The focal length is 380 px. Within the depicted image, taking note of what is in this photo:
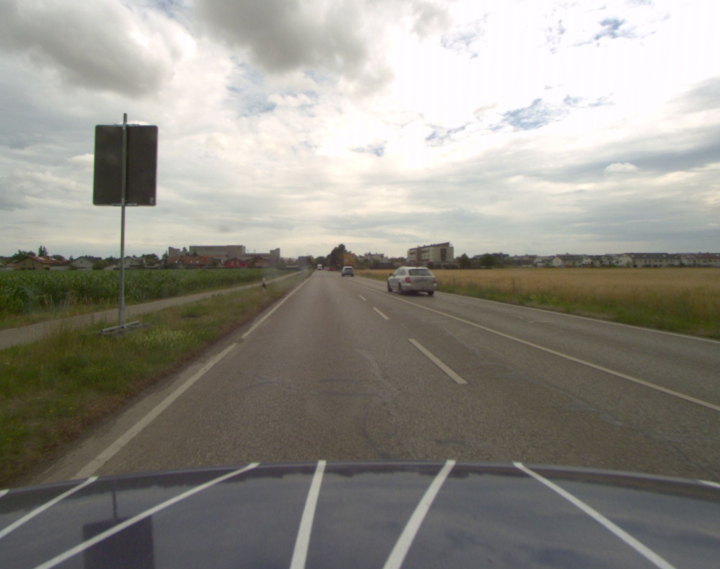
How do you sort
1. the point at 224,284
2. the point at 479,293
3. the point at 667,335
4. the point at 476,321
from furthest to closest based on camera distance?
the point at 224,284, the point at 479,293, the point at 476,321, the point at 667,335

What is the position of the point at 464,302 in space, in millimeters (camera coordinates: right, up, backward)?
(4535, -782, -17637)

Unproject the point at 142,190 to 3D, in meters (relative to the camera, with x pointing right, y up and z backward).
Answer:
(-4.23, 1.81, -6.93)

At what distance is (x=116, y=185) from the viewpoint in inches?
271

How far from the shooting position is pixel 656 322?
10343 millimetres

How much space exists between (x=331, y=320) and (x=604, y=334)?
695 centimetres

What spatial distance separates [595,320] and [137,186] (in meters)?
12.4

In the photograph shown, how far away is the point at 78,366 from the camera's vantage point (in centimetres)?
500

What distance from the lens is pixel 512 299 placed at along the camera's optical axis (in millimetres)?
17269

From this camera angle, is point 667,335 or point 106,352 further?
point 667,335

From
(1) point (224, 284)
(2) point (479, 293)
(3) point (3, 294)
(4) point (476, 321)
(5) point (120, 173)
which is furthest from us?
(1) point (224, 284)

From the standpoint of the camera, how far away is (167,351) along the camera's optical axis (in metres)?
6.50

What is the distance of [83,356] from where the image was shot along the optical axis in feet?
18.4

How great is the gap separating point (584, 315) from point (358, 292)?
12819 mm

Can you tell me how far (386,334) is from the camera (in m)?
9.28

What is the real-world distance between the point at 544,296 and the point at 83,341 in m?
15.6

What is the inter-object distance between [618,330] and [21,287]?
21668mm

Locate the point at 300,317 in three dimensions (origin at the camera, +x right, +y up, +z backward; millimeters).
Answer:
(-2020, -1078, -12331)

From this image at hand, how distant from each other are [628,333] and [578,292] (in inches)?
233

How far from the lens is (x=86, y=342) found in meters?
5.97

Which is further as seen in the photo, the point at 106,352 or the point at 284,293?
the point at 284,293

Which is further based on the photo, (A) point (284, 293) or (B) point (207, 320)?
(A) point (284, 293)

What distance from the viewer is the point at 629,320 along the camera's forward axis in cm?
1090
